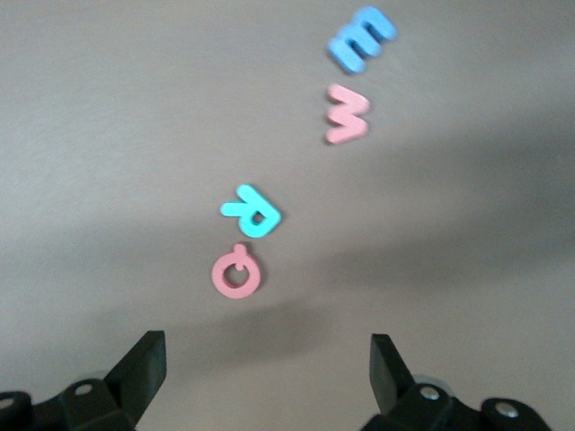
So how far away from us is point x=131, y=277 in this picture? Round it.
approximately 24 cm
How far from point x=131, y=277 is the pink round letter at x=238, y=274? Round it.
approximately 7 cm
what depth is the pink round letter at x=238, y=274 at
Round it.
approximately 24 cm
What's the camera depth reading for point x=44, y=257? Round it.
approximately 24 cm
